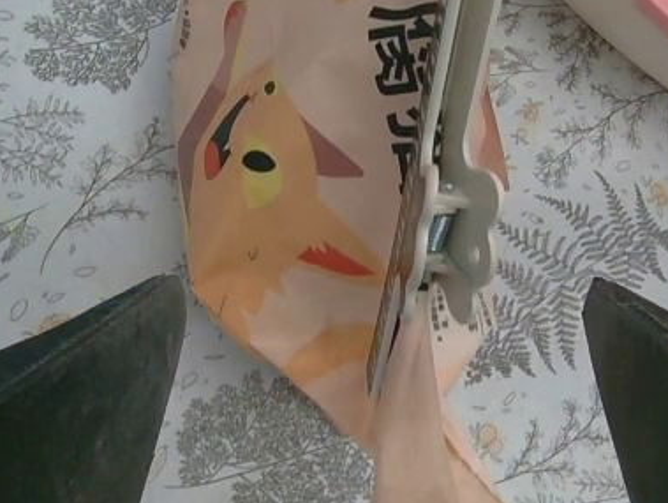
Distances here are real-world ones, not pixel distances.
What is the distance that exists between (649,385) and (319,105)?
0.432 ft

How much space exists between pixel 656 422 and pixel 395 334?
0.108 metres

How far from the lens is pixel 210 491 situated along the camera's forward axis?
322 millimetres

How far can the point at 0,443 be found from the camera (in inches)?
3.38

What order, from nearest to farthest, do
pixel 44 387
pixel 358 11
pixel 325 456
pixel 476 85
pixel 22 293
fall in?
pixel 44 387, pixel 476 85, pixel 358 11, pixel 22 293, pixel 325 456

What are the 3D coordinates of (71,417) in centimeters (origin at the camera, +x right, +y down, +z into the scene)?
(-3.7, 2.4, 10.3)

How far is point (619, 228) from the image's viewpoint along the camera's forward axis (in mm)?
388

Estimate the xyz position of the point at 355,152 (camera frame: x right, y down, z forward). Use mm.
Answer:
(7, -31, 213)

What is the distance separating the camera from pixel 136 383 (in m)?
0.128

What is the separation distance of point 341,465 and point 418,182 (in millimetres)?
194

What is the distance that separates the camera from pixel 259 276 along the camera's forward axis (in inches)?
9.78

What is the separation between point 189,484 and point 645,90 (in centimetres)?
33.5

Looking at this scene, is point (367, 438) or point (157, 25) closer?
point (367, 438)

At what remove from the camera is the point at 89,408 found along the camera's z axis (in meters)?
0.109

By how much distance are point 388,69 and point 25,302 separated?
0.203 metres

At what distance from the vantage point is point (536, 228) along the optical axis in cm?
37.5

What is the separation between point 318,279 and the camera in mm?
241

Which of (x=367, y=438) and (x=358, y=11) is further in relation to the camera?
(x=367, y=438)

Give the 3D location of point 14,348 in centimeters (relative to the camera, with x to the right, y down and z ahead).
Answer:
(-4.7, 1.4, 10.7)

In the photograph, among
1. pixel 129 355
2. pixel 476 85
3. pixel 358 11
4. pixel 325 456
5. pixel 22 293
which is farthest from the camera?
pixel 325 456

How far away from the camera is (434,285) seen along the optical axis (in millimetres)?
200

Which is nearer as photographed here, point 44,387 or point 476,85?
point 44,387

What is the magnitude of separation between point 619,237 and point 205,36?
0.257 meters
